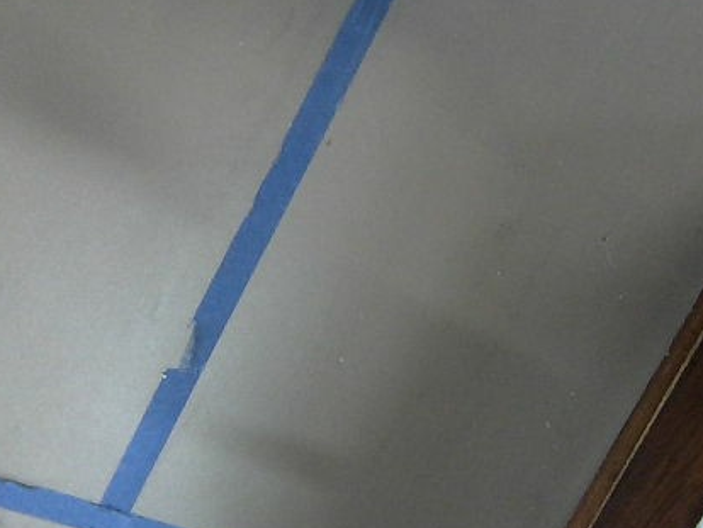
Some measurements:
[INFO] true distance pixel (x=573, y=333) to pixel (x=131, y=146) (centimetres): 16
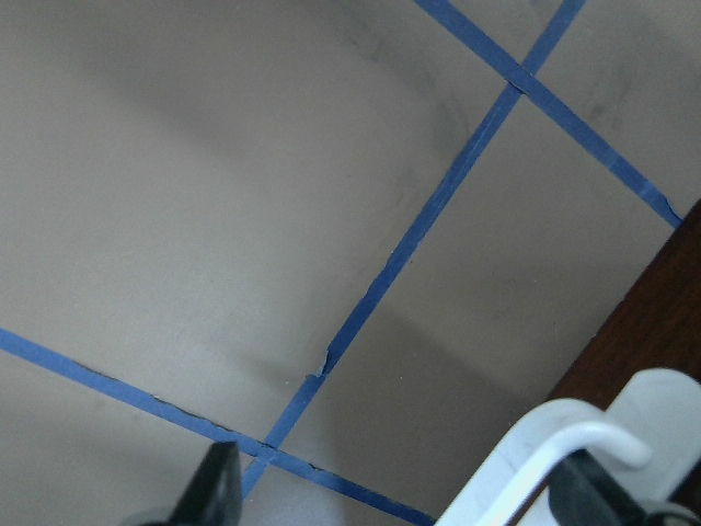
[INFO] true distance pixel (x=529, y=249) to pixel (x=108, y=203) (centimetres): 22
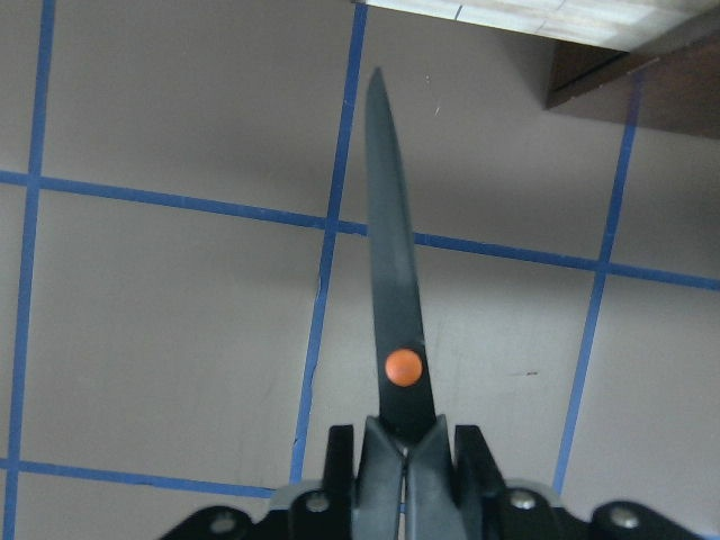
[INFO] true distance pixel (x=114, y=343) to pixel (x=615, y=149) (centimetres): 46
